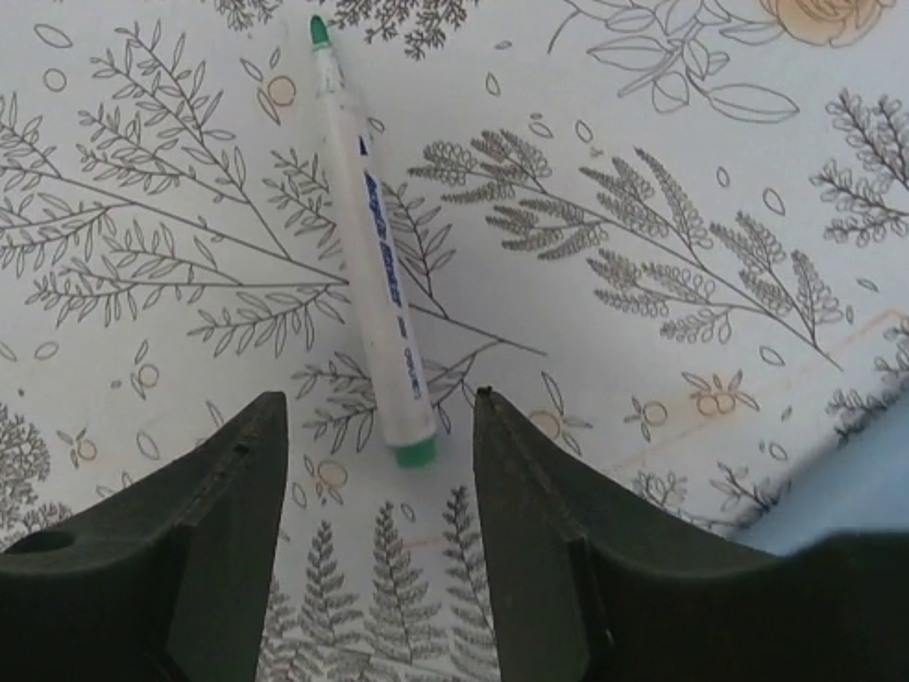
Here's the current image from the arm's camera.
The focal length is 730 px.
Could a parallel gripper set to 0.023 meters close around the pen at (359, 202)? Yes
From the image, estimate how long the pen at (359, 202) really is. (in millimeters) 113 millimeters
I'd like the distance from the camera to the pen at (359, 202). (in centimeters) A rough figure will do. 17 centimeters
